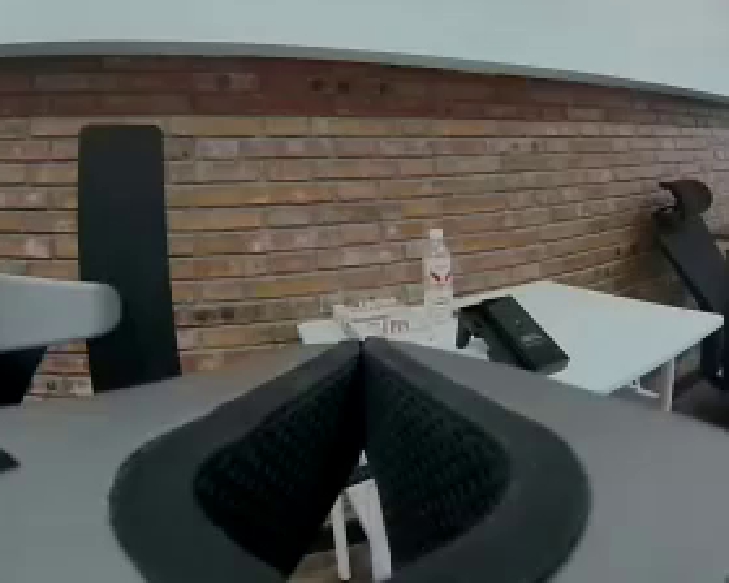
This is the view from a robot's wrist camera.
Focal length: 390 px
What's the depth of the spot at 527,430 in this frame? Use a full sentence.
Relative to the camera, the spot at 527,430 sits at a depth of 7.3 cm.
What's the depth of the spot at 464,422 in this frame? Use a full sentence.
Relative to the camera, the spot at 464,422 sits at a depth of 8.0 cm.
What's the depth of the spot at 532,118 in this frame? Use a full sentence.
Relative to the camera, the spot at 532,118 sits at a depth of 117.3 cm.
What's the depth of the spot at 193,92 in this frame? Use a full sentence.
Relative to the camera, the spot at 193,92 sits at a depth of 85.0 cm.
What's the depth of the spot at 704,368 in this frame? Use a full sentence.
Relative to the camera, the spot at 704,368 sits at a depth of 134.0 cm.
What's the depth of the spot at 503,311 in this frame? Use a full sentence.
Relative to the camera, the spot at 503,311 sits at a depth of 76.9 cm.
